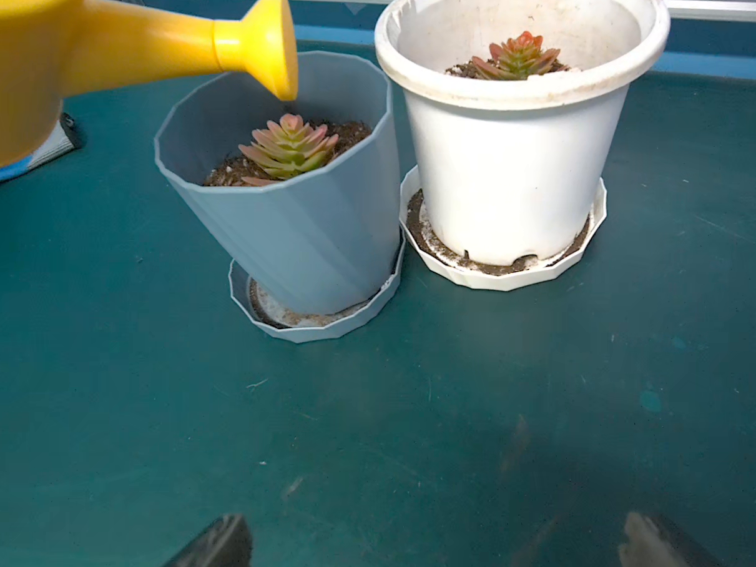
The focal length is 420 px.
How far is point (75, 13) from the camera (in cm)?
14.5
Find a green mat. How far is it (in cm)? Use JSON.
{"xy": [738, 408], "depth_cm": 26.2}
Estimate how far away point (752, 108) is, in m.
0.440
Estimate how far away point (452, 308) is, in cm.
32.4
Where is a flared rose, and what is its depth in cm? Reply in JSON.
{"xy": [263, 43], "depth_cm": 18.9}
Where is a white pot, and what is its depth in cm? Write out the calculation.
Location: (516, 167)
Opposite edges: (374, 38), (611, 145)
Size in pixels = √((611 - 374)² + (145 - 38)²) = 260 px
Real size ≈ 16.0 cm
Depth = focal length × real size / size in pixels = 420 × 16.0 / 260 = 25.8 cm
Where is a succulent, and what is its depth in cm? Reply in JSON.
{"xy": [290, 148], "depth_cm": 27.5}
